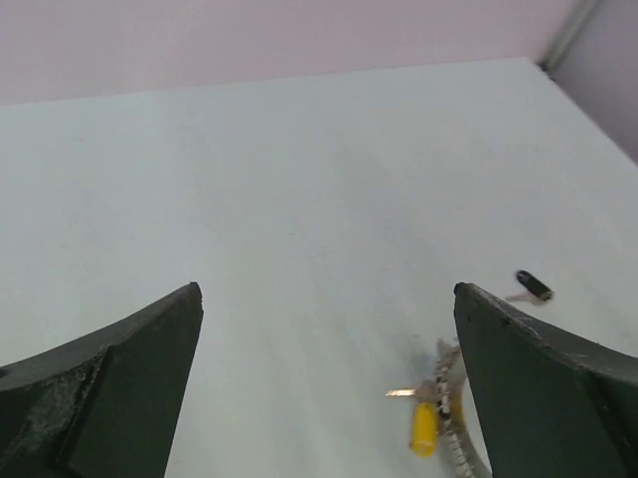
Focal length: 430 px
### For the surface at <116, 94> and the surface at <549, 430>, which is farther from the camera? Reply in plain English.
Comparing the surface at <116, 94> with the surface at <549, 430>, the object at greater depth is the surface at <116, 94>.

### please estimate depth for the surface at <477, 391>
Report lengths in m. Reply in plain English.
The camera is separated from the surface at <477, 391> by 0.127 m.

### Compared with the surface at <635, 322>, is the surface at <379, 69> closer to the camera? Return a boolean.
false

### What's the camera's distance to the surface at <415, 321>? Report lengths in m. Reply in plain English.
The camera sees the surface at <415, 321> at a depth of 0.469 m.

